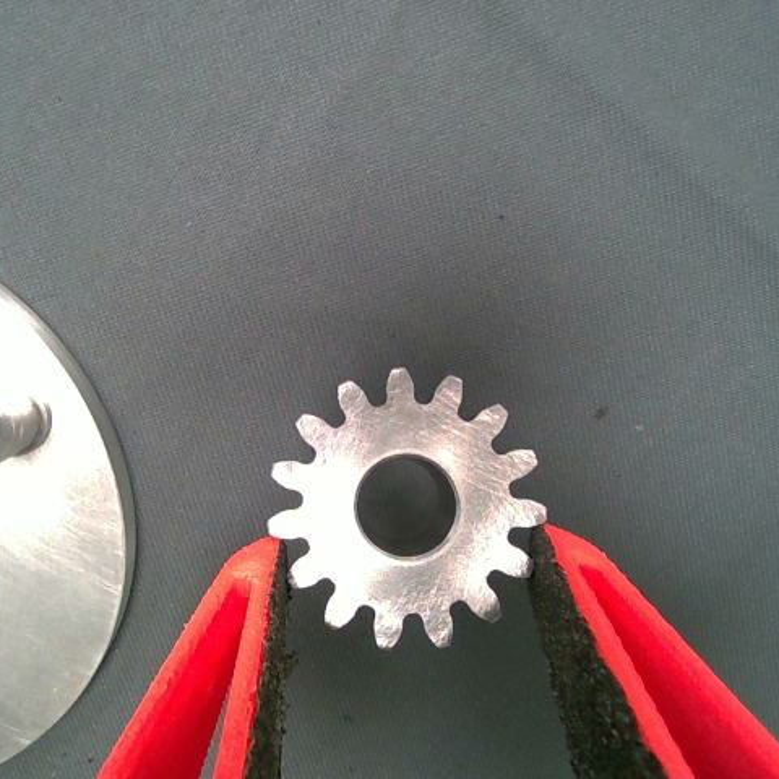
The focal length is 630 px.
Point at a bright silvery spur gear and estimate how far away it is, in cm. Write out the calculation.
Pixel: (406, 429)
Opposite edges: (290, 568), (520, 450)
Apparent size = sqrt((520 - 290)^2 + (568 - 450)^2) = 259 px
Real size: about 3.8 cm
Depth = focal length * real size / apparent size = 630 * 3.8 / 259 = 9.2 cm
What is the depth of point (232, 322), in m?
0.132
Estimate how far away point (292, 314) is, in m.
0.132
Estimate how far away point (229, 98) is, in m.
0.123
